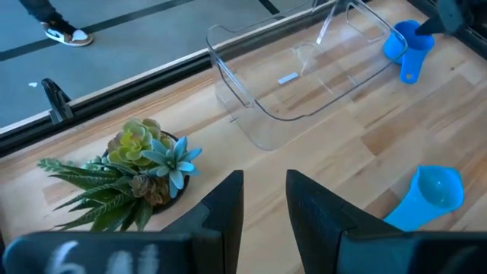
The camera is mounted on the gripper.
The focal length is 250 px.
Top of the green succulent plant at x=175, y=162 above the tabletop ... 10.0 centimetres
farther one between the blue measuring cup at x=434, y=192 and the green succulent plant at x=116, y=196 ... The blue measuring cup
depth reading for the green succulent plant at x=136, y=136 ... 26.7 centimetres
